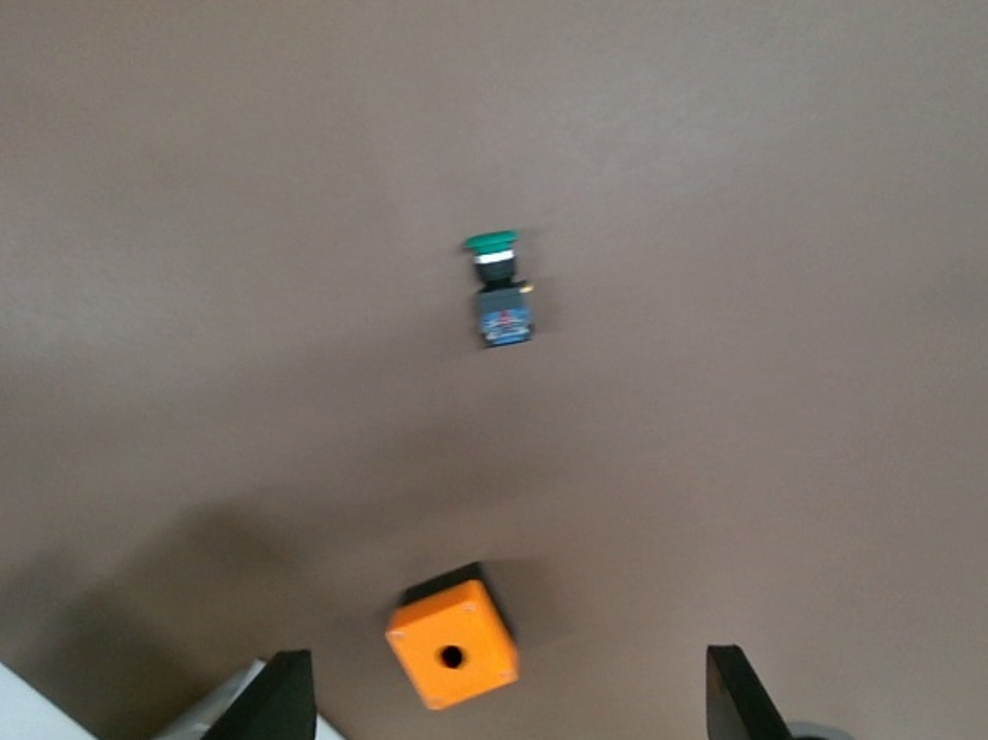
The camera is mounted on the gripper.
Compute the distance along the gripper's forward axis from the finger tips to the orange box at <450, 637>. Roughly is fine. Write numbers in words.
thirty-three centimetres
left or right of the jaws: the orange box at <450, 637>
left
